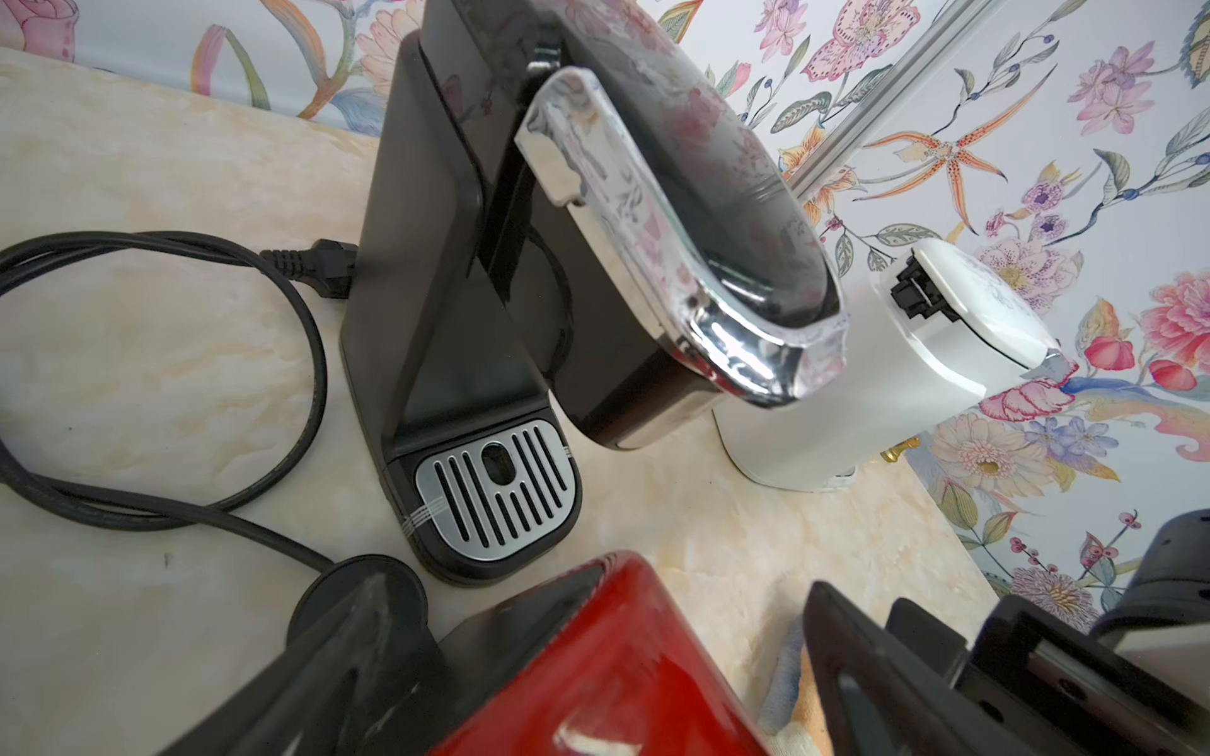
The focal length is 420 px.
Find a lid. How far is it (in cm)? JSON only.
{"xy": [977, 292], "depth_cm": 29.6}
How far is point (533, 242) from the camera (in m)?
0.143
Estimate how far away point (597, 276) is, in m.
0.125
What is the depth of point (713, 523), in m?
0.375
